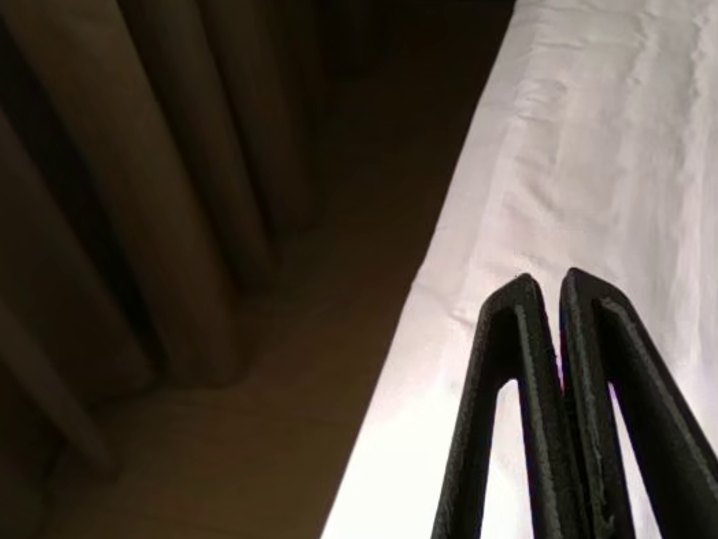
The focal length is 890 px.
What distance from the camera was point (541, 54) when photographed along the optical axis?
961 mm

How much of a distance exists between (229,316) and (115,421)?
0.34 meters

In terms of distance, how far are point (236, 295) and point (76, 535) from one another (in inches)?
17.19

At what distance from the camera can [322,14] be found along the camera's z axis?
1839 millimetres

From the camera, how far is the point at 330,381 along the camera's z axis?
1.43 meters

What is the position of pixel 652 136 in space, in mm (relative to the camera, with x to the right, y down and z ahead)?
(288, -131, 847)

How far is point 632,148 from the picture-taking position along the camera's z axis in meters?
0.84

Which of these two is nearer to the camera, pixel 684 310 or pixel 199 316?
pixel 684 310

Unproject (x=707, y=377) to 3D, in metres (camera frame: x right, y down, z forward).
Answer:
(0.270, 0.083, 0.651)

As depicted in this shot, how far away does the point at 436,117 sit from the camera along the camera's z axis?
1852mm

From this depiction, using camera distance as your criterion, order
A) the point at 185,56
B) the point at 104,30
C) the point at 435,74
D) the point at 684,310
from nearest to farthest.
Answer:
the point at 684,310 < the point at 104,30 < the point at 185,56 < the point at 435,74

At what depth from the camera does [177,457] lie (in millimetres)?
1376

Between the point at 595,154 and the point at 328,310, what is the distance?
770 mm

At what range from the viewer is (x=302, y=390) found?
1427 mm

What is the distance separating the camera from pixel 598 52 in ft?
3.11

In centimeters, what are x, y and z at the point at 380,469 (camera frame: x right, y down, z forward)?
(1.5, 14.4, 62.7)

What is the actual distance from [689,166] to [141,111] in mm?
549

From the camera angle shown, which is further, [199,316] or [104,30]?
[199,316]

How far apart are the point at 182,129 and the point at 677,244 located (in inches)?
25.16

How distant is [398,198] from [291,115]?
1.196 ft

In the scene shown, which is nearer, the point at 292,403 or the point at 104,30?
the point at 104,30

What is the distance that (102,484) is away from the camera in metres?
1.36

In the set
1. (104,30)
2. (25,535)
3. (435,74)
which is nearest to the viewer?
(104,30)
